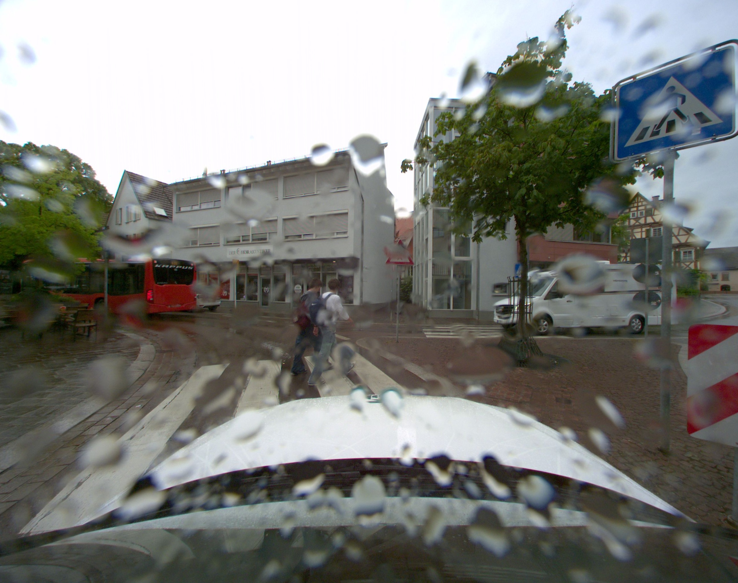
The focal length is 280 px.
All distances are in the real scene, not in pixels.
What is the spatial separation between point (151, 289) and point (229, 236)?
7.48 metres

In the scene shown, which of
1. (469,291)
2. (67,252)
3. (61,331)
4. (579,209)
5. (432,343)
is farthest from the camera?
(469,291)

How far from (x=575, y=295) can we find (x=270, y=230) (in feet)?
55.2

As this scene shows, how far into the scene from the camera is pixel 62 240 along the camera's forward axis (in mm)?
10283

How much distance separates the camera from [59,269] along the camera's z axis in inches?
415

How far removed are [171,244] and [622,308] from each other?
90.5 feet

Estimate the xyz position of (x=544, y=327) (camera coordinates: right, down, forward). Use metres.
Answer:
(6.16, 1.35, 9.96)

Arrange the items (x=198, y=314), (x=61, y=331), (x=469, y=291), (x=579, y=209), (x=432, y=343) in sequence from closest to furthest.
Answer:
(x=579, y=209), (x=432, y=343), (x=61, y=331), (x=198, y=314), (x=469, y=291)

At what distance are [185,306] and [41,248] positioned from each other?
5.50m

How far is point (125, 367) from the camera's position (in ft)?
17.7

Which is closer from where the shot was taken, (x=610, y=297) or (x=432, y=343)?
(x=432, y=343)

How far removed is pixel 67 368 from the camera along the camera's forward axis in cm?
515

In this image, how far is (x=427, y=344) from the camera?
765 centimetres

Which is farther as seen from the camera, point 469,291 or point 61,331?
point 469,291

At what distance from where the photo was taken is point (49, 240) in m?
9.75

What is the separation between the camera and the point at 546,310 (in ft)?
32.8

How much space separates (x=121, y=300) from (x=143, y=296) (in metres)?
1.58

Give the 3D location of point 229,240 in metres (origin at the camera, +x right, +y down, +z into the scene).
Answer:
(-8.64, -2.90, 16.42)

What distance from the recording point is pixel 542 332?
10.00m

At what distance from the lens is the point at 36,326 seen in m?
9.67

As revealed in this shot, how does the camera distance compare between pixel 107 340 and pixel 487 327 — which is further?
pixel 487 327

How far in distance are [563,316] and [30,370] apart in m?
14.0

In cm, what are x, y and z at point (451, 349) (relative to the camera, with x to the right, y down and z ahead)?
(199, 151, 706)
